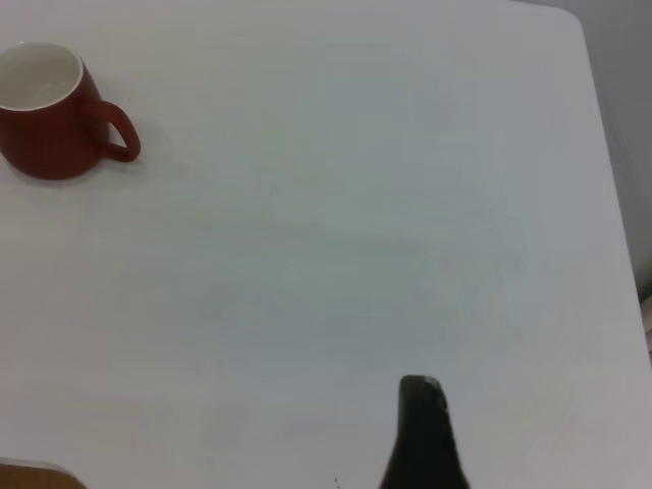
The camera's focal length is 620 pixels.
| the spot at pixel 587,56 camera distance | 692 mm |
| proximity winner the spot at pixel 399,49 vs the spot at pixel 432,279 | The spot at pixel 432,279 |
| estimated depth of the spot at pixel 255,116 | 611 mm |
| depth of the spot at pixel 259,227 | 546 mm |
